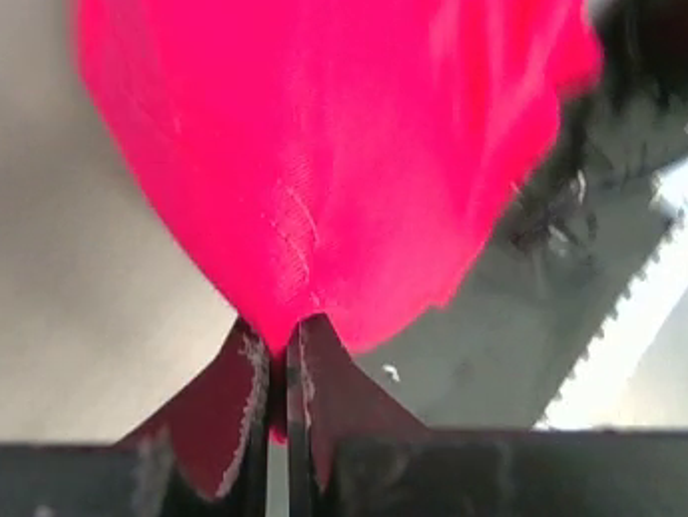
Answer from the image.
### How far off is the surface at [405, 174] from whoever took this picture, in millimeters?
around 259 mm

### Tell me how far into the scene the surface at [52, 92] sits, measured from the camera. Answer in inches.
around 9.9 in

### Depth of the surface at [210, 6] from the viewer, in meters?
around 0.228 m

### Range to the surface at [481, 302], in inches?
around 12.7 in

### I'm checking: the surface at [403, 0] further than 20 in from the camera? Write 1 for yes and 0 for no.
0

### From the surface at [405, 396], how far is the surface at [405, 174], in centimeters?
around 9.7 cm

